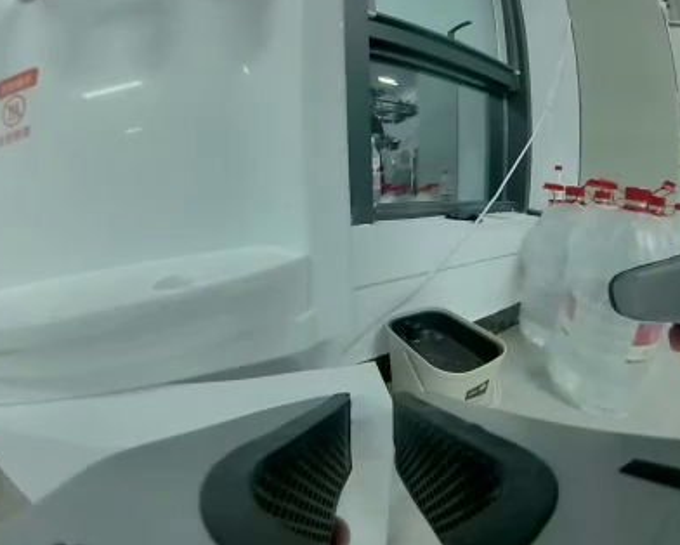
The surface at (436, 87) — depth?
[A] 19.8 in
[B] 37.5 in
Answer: [B] 37.5 in
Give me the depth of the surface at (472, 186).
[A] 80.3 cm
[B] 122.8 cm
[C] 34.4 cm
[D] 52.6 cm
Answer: [B] 122.8 cm
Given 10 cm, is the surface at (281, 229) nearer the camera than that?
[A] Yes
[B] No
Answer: [B] No
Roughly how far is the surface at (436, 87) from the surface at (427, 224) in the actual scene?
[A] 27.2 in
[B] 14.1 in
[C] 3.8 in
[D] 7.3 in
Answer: [A] 27.2 in
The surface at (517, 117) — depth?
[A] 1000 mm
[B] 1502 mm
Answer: [A] 1000 mm
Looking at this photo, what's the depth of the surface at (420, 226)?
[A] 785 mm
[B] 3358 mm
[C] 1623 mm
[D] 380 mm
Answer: [A] 785 mm
